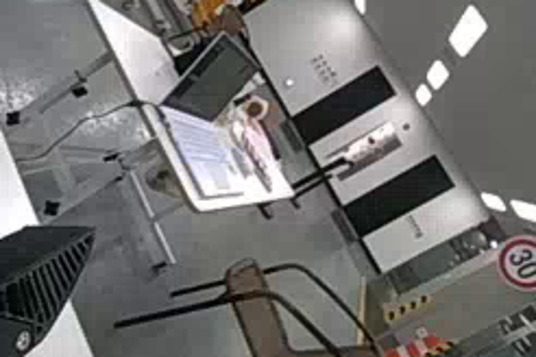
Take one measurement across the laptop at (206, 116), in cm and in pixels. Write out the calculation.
Physical size ≈ 34.1 cm
Endpoints: (198, 185), (216, 38)
Size in the image = √((216 - 198)² + (185 - 38)²) = 148 px
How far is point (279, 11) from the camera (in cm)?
843.2
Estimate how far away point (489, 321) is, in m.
6.847
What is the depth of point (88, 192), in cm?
117.0
